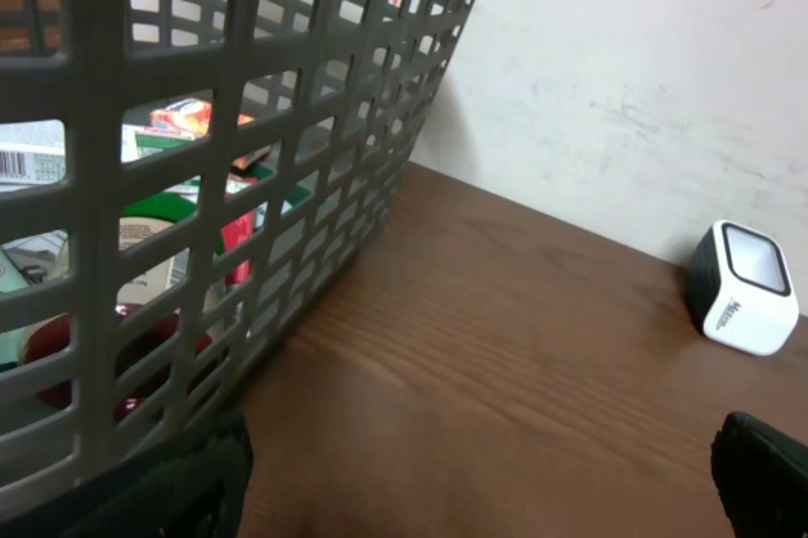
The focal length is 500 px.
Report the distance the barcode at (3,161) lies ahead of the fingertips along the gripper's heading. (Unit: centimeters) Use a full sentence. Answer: Looking down the gripper's axis, the fingertips are behind the barcode at (3,161) by 20 cm.
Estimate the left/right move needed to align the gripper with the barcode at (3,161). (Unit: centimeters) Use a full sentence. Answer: Relative to the jaws, the side-to-side position of the barcode at (3,161) is 27 cm to the left.
